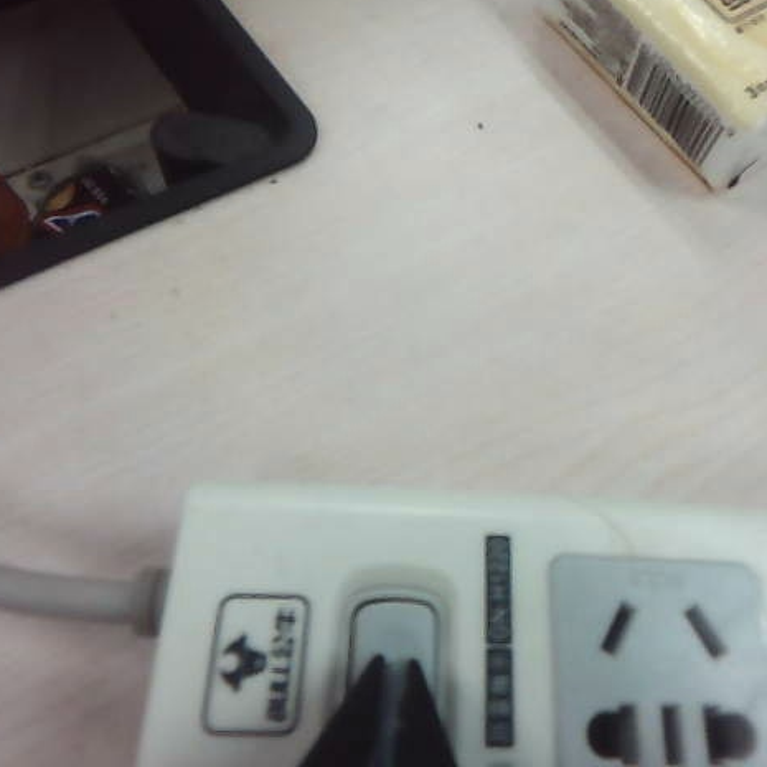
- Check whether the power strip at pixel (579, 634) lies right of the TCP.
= yes
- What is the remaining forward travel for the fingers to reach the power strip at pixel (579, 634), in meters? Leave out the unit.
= 0.014
